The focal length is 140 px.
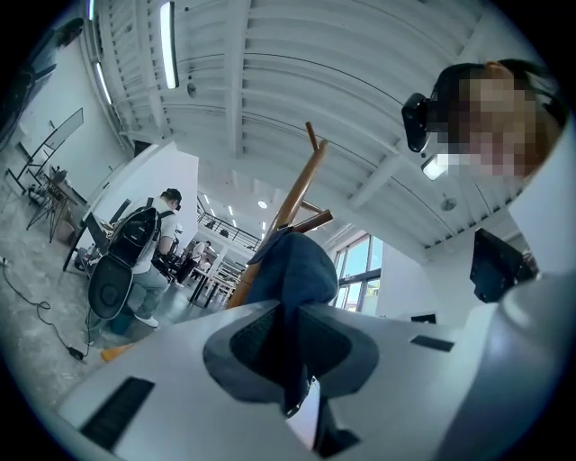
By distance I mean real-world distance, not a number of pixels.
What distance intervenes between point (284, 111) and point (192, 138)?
196.9 cm

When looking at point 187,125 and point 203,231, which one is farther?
point 203,231

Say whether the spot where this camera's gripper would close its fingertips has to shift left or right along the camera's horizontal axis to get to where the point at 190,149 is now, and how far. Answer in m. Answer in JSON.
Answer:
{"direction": "left", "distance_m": 1.802}

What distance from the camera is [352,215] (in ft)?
6.25

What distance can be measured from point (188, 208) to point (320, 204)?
4.49 meters

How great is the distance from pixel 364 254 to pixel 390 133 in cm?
441.1

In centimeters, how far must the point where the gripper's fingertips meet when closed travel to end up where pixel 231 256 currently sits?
787.5

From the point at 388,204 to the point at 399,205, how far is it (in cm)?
16.4

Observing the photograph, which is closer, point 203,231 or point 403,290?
point 403,290

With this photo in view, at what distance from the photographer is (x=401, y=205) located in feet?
5.36

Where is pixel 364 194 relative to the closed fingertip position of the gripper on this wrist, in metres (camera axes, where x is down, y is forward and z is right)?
(-0.548, 1.500, 0.984)

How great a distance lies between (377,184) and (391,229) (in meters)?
0.98

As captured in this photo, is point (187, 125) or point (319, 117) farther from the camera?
point (187, 125)

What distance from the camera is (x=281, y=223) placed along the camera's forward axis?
0.728 ft

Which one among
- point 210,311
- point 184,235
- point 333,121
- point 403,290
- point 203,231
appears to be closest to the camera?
point 333,121

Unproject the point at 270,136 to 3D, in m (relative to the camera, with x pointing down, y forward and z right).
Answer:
(-1.304, 1.629, -0.237)

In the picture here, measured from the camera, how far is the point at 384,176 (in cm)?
129.0

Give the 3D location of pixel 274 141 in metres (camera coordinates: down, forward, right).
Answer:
(-1.247, 1.679, -0.191)

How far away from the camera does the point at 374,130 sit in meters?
1.09

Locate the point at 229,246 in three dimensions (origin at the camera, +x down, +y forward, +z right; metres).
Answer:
(0.757, 6.839, -3.098)

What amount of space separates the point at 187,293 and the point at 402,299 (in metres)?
5.38

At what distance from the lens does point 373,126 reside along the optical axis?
3.512 feet

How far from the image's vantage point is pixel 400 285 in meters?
2.43

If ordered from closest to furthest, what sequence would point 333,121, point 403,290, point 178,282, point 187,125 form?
point 333,121 → point 187,125 → point 403,290 → point 178,282

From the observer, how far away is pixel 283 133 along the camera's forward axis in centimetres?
153.9

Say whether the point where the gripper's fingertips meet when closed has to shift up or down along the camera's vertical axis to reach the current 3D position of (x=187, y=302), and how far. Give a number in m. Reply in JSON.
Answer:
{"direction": "down", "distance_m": 1.591}

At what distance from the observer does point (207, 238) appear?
6.63 meters
